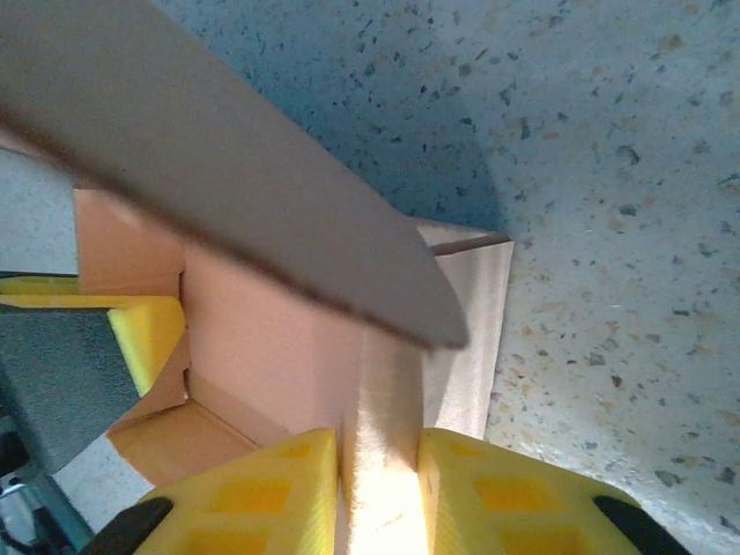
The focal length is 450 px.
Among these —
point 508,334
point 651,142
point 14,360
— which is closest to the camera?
point 651,142

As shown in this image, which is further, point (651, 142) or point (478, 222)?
point (478, 222)

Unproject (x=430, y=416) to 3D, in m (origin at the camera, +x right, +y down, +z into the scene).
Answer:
(0.013, 0.030, 0.100)

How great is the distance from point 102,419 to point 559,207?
16.2 centimetres

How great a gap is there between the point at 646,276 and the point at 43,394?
17.4cm

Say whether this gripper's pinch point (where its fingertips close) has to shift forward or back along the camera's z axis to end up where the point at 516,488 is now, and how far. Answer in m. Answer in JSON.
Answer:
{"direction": "back", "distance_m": 0.022}

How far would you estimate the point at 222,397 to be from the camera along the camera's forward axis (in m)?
0.189

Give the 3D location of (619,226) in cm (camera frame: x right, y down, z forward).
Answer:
(4.9, -1.1, 9.0)

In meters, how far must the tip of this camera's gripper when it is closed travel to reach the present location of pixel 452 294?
0.036

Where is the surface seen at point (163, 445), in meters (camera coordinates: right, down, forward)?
(-0.082, 0.065, 0.178)

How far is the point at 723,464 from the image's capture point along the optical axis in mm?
85

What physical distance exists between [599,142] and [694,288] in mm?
33

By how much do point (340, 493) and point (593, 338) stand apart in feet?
0.204

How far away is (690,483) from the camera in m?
0.089

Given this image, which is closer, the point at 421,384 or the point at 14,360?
the point at 421,384

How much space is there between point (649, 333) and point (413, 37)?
88mm

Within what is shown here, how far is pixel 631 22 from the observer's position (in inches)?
3.28

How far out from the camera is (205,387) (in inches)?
7.70

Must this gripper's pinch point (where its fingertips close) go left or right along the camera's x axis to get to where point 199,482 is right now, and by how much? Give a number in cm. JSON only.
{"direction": "left", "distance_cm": 2.8}

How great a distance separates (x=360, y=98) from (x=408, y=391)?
82 mm

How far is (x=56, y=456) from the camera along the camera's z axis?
0.150 meters

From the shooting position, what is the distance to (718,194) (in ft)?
0.260

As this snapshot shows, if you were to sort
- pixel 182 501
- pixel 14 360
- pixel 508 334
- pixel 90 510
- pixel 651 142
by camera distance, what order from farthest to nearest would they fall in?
1. pixel 90 510
2. pixel 14 360
3. pixel 508 334
4. pixel 651 142
5. pixel 182 501

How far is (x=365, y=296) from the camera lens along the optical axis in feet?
0.302

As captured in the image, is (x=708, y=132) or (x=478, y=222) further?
(x=478, y=222)

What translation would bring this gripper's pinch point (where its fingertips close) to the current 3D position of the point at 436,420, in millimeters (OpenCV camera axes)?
(13, -3, 9)

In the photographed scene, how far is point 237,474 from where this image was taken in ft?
0.234
